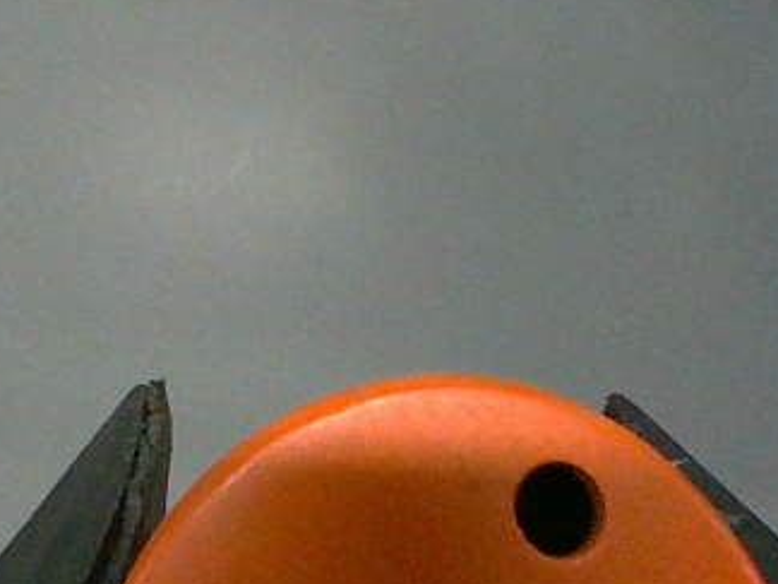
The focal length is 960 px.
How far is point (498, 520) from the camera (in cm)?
6.3
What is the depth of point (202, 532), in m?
0.07
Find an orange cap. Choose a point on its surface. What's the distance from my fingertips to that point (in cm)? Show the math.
Where the fingertips would meet: pixel (368, 376), depth ~ 10.1 cm
Orange cap: pixel (426, 544), depth ~ 6.3 cm
Forward = object depth - fingertip depth = 6.3 - 10.1 = -3.8 cm
Right of the fingertips ~ 0.0 cm
Down from the fingertips ~ 0.3 cm
Straight-line distance = sqrt(forward**2 + right**2 + down**2) = sqrt((-3.8)**2 + 0.0**2 + 0.3**2) = 3.8 cm
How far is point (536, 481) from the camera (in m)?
0.07
